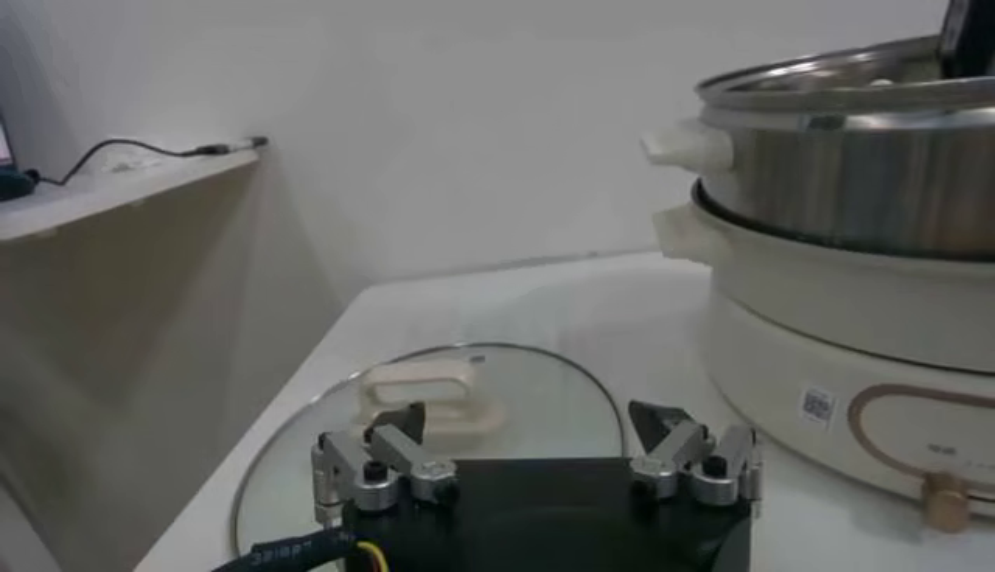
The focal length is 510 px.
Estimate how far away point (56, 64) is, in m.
0.648
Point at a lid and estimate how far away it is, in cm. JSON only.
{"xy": [540, 409], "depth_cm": 40.1}
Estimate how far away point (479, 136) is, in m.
0.640
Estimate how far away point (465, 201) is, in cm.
67.3
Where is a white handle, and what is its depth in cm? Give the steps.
Location: (692, 148)
Opposite edges: (644, 146), (733, 146)
Size in the image = 733 − 644 = 89 px
Actual size ≈ 5.3 cm
Depth = focal length × actual size ÷ size in the image = 510 × 5.3 ÷ 89 = 30.4 cm
